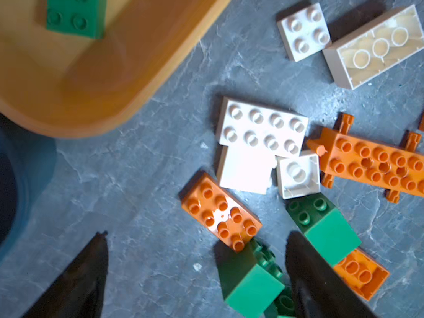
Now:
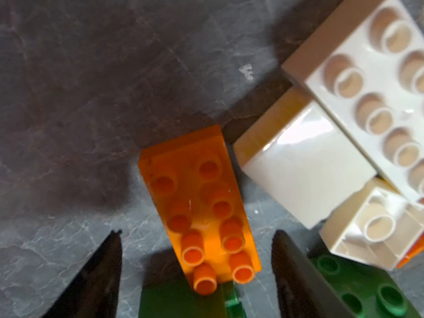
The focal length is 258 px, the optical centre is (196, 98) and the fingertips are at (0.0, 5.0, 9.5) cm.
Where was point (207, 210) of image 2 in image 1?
[219, 210]
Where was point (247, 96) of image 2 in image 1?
[209, 154]
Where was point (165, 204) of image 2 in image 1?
[200, 217]
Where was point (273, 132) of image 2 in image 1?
[222, 164]
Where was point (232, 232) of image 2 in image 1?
[235, 213]
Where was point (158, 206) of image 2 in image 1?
[199, 220]
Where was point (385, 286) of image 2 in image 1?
[317, 200]
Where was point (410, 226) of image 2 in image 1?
[314, 167]
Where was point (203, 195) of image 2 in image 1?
[213, 204]
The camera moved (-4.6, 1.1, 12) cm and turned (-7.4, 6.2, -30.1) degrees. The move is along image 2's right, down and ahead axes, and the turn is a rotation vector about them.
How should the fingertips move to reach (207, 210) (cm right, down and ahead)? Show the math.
Match in image 1: (219, 210)
Lens distortion: small, but non-square pixels can throw off triangulation
Depth ≈ 9.8 cm
Right of the camera ≈ 0.4 cm
Down from the camera ≈ 4.0 cm
Offset = (right, down, depth) − fingertips = (0.4, 4.0, 9.8) − (0.0, 5.0, 9.5) = (0.4, -1.0, 0.3) cm
Would closing now pinch that exact spot? maybe
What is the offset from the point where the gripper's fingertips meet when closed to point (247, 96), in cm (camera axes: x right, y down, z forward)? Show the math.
Match in image 1: (209, 154)
Lens distortion: small
Without the rotation = (209, 154) rotated by (7.4, -6.2, 30.1) degrees = (161, 113)
Disparity in x = 161 − 247 = -86 px
Pixels from centre = 161 − 196 = -35 px
Depth = (focal length × move right − pixels from centre × move ahead) / disparity = (258 × (-4.6) − (-35) × 12) / (-86) = (-1186.8 − (-420)) / (-86) = -766.8 / (-86) = 8.9 cm
Right of the camera = (x − centre x) × depth / focal length = (247 − 196) × 8.9 / 258 = 1.8 cm
Down from the camera = (y − centre y) × depth / focal length = (96 − 98) × 8.9 / 258 = -0.1 cm
Offset = (right, down, depth) − fingertips = (1.8, -0.1, 8.9) − (0.0, 5.0, 9.5) = (1.8, -5.1, -0.6) cm
Would closing now pinch that exact spot? no
